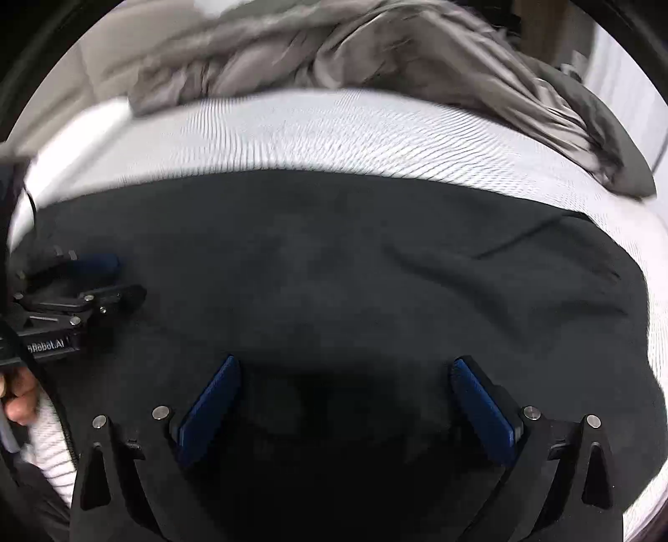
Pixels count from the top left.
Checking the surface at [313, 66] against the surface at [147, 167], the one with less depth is the surface at [147, 167].
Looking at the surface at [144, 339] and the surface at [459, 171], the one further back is the surface at [459, 171].
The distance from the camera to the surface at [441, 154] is 317 millimeters.
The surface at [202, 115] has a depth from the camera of 408 millimeters.
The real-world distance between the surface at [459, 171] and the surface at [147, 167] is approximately 481 millimeters.
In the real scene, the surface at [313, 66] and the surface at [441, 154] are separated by 390 millimeters, point to point.
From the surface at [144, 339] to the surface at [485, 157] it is 470 millimeters.
